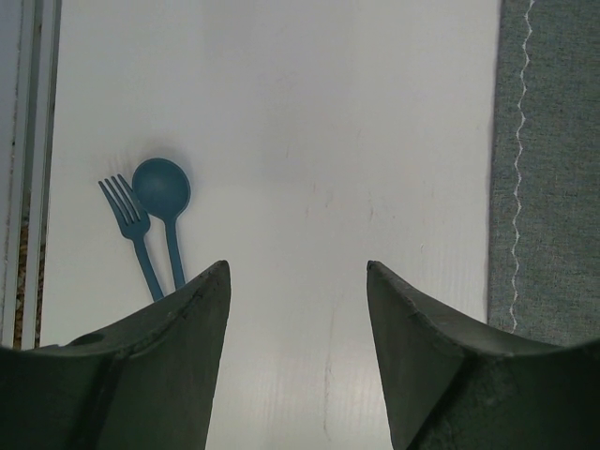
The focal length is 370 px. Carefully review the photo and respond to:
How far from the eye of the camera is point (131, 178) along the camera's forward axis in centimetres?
27.9

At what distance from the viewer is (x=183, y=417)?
3.59 inches

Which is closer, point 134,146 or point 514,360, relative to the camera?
point 514,360

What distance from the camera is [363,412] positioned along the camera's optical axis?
0.917 feet

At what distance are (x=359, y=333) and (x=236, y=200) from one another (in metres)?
0.139

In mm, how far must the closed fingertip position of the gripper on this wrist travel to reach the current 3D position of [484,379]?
100

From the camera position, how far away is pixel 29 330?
1.039ft

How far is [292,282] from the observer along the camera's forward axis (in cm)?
28.0

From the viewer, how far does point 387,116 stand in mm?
282

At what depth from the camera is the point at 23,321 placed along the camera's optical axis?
0.317 meters

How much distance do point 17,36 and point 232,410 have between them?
37.5 cm

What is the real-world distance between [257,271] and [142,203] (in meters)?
0.098

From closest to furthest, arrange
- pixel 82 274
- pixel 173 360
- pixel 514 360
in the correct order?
1. pixel 514 360
2. pixel 173 360
3. pixel 82 274

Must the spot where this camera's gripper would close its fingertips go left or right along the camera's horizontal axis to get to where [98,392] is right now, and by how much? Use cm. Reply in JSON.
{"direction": "left", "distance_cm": 2.9}

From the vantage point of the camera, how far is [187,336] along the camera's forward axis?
9.4cm

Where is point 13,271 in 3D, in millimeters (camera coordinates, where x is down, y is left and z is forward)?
(41, 262, 327)

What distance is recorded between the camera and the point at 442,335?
0.248ft

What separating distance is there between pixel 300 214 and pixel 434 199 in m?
0.104

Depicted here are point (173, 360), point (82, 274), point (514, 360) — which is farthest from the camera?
point (82, 274)

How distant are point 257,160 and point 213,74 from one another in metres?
0.075

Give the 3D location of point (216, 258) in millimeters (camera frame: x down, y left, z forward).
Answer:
(25, 66, 280)

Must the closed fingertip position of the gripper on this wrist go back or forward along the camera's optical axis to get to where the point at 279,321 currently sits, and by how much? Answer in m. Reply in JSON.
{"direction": "forward", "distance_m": 0.131}

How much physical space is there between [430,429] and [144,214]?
0.824 feet

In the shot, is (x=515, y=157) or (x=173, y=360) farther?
(x=515, y=157)

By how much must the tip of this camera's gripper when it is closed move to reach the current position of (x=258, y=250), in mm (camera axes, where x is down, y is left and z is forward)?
(1, 32, 131)

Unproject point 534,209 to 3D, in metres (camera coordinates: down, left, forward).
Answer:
(-0.013, -0.180, 0.281)

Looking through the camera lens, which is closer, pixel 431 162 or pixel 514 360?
pixel 514 360
